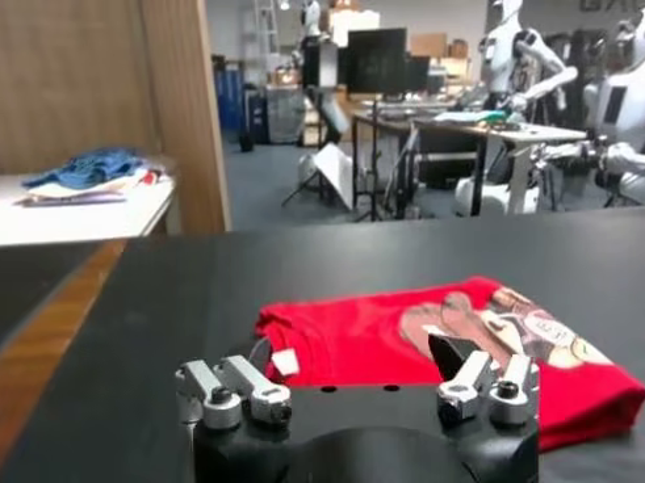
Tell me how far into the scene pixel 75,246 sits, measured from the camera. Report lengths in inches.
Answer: Close to 27 inches.
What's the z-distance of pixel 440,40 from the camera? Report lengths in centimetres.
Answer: Pixel 440,40 sits about 661 centimetres away.
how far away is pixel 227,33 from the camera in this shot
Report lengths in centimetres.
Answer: It's 667 centimetres away.
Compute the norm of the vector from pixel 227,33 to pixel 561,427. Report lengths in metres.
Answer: 7.37 metres
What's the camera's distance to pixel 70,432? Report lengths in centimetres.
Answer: Somewhere near 33 centimetres.
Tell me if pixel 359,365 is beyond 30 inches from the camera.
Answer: Nope.
